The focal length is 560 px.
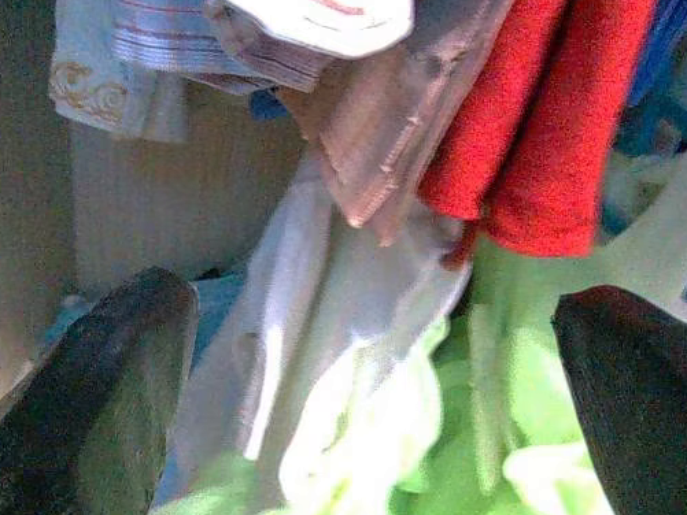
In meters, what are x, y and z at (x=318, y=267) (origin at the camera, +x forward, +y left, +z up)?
(0.257, 0.011, -0.005)

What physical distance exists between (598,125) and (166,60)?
0.548 ft

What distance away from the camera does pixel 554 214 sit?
160mm

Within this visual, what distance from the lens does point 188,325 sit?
9.7cm

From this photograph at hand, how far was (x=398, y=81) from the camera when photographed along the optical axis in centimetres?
16.2

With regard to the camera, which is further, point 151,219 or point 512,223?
point 151,219

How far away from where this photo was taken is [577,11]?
14.3 cm

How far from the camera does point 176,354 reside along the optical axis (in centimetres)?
9.1

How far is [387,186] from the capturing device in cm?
18.0

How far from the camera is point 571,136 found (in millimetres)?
151

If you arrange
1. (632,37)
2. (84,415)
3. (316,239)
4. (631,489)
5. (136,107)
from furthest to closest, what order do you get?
(136,107) > (316,239) > (632,37) > (631,489) > (84,415)

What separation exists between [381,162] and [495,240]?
43 mm

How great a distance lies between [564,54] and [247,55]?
0.090 metres

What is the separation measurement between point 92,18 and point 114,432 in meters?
0.403

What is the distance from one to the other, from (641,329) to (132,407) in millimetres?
71

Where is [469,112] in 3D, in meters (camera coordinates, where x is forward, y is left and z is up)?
(0.156, -0.035, 0.040)

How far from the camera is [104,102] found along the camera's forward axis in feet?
1.366

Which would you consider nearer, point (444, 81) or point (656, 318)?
point (656, 318)

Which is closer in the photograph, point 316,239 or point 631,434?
point 631,434

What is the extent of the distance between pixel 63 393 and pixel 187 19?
19.4 cm

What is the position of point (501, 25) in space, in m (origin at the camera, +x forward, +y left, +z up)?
(0.144, -0.040, 0.059)

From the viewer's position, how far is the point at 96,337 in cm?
7.2

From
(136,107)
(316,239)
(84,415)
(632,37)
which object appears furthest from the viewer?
(136,107)
